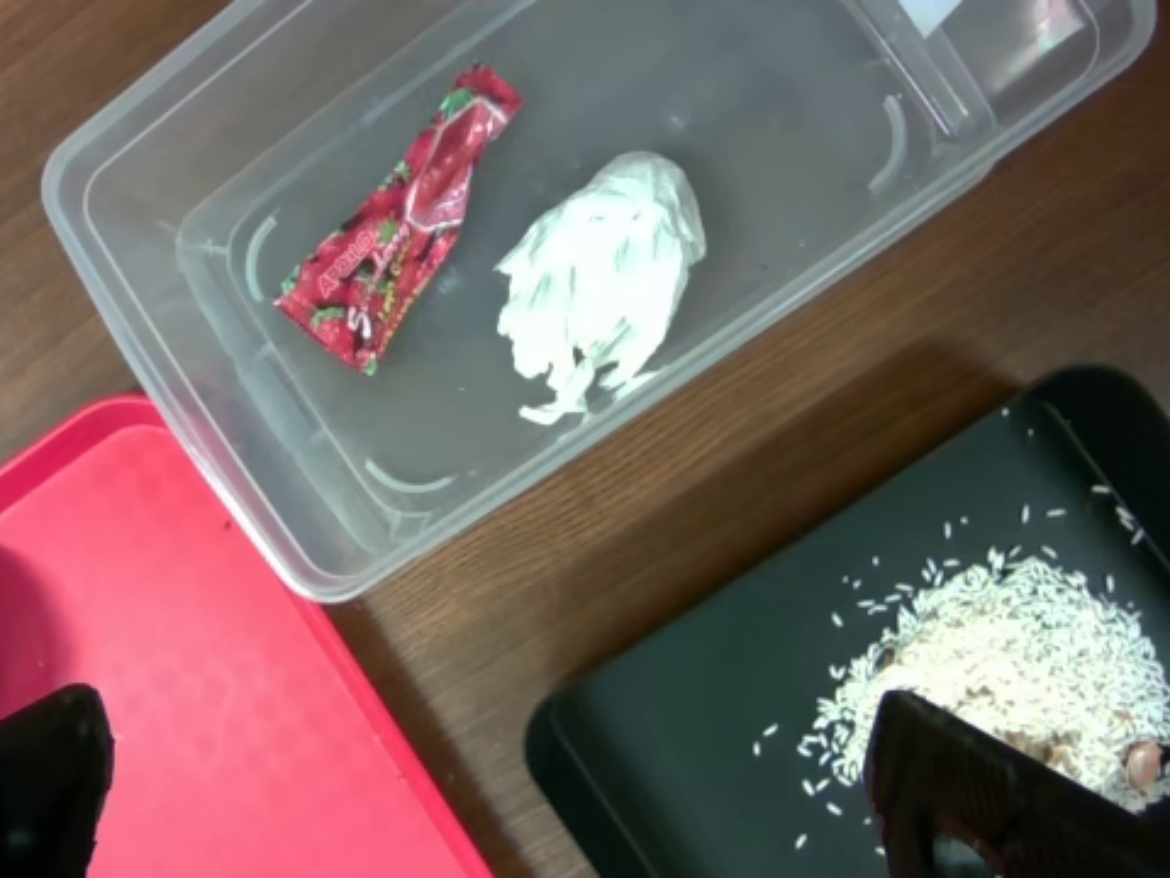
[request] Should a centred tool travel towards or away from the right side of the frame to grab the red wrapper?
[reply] away from
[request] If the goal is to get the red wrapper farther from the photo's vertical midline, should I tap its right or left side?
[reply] right
